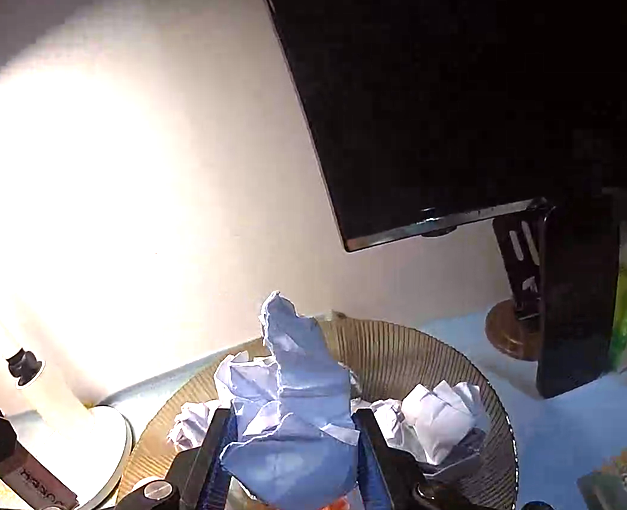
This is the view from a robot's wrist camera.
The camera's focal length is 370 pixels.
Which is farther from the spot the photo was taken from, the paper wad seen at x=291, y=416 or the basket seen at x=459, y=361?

the basket

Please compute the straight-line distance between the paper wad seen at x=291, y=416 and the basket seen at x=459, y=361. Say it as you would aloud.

seventeen centimetres

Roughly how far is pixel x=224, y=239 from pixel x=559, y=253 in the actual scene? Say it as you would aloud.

twenty-eight centimetres

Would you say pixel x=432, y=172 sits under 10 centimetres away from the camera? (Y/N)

N

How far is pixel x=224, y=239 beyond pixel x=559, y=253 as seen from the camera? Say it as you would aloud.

eleven centimetres

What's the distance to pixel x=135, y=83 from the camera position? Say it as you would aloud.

twenty-seven centimetres

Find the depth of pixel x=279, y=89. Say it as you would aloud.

twenty-eight centimetres

